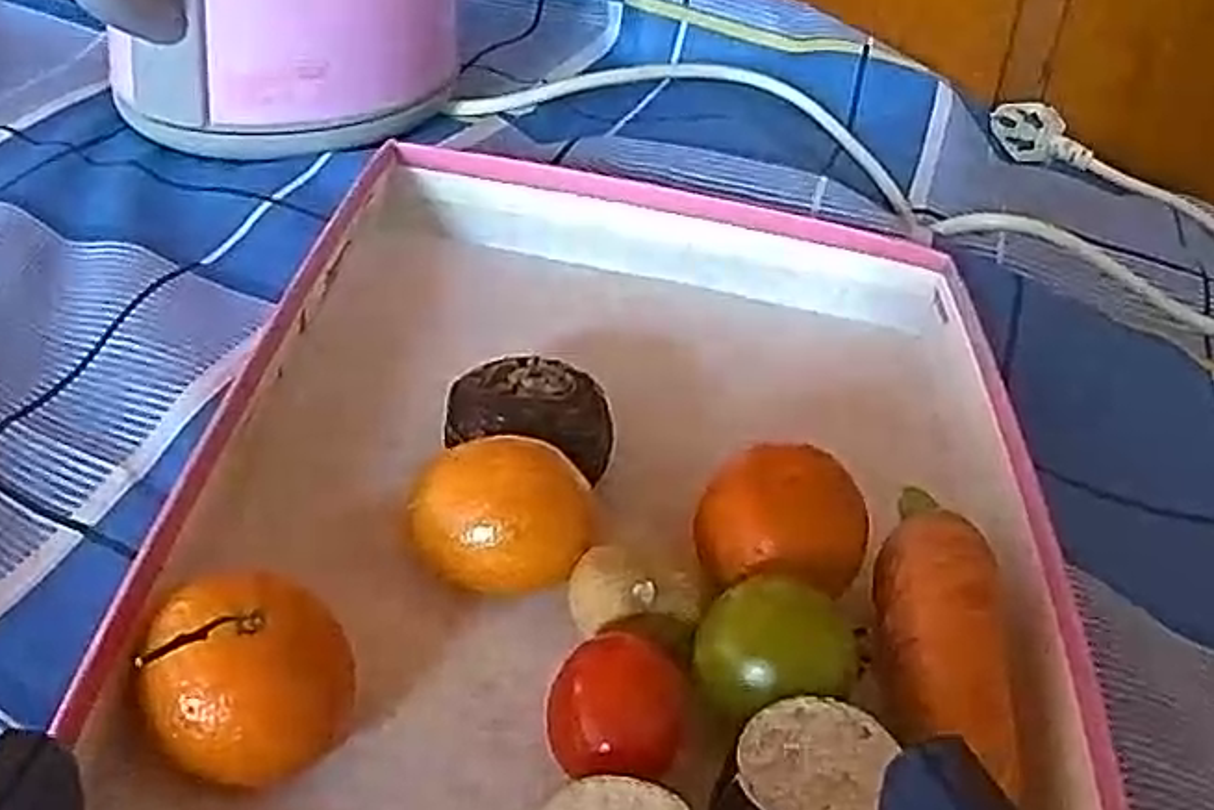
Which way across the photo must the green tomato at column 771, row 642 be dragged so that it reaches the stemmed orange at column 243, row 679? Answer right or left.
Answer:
left
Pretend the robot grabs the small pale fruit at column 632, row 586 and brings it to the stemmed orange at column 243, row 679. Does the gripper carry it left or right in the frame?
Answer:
left
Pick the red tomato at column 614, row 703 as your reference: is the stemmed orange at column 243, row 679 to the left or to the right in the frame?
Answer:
left
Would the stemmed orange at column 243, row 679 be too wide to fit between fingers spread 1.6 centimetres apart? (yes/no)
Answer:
yes
